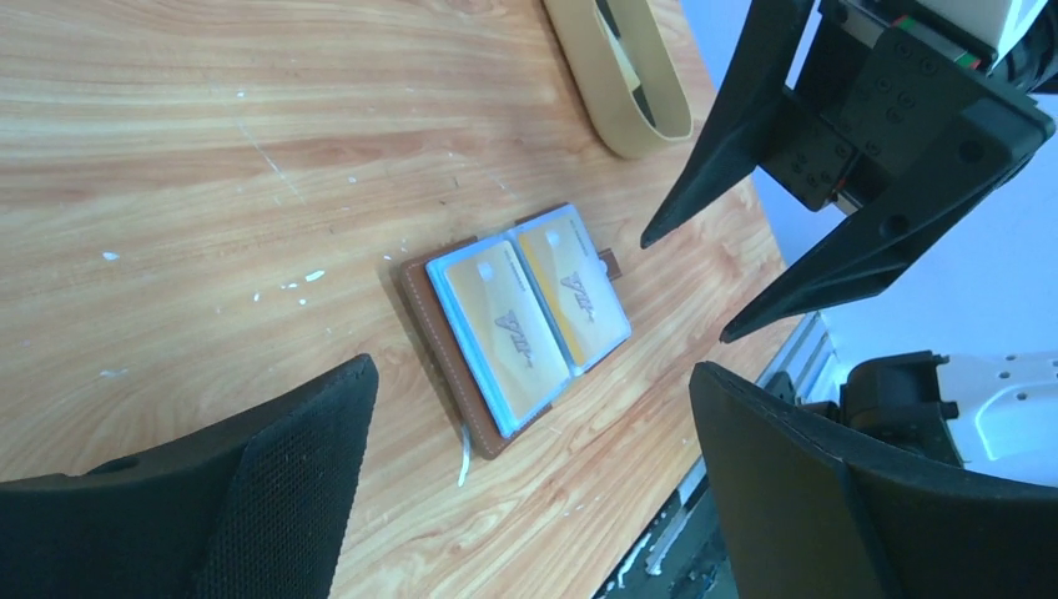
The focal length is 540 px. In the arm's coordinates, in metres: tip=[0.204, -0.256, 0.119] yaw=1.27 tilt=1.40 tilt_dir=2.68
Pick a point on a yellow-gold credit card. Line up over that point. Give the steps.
Yellow-gold credit card: at (490, 302)
Going straight down, the gripper lands at: (351, 433)
Gap right in the picture ≈ 0.056 m
Gap up in the picture ≈ 0.075 m
Picture right, in the arm's axes = (cos(yaw), sin(yaw)) = (cos(1.27), sin(1.27)) = (0.296, 0.955)
Picture up, in the arm's axes = (-sin(yaw), cos(yaw)) = (-0.955, 0.296)
Move = gap right · picture right + gap up · picture up = 0.056 · (0.296, 0.955) + 0.075 · (-0.955, 0.296) = (-0.055, 0.076) m
New position = tip + move = (0.204, -0.256) + (-0.055, 0.076) = (0.149, -0.180) m
Distance to move = √((-0.055)² + 0.076²) = 0.094 m
Already lined up (within 0.02 m)? 0.094 ≥ 0.02, so no
